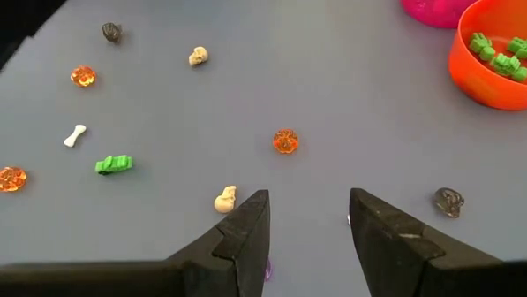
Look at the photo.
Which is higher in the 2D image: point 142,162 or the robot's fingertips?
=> point 142,162
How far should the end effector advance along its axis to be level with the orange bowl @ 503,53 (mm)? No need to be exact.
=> 225 millimeters
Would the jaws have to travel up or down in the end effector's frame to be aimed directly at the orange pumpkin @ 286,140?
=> down
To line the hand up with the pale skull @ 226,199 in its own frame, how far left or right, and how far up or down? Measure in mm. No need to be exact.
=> 56 millimeters to the left, then 61 millimeters down
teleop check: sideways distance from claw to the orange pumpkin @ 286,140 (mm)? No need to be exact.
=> 6 millimeters to the left
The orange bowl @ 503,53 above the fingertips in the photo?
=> yes
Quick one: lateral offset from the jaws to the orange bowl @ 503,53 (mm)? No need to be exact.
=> 224 millimeters to the right
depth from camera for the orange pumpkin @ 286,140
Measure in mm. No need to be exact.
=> 266 millimeters
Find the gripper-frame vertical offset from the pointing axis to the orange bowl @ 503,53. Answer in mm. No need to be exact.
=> 53 millimeters up
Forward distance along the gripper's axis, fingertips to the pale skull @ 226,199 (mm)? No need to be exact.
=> 117 millimeters
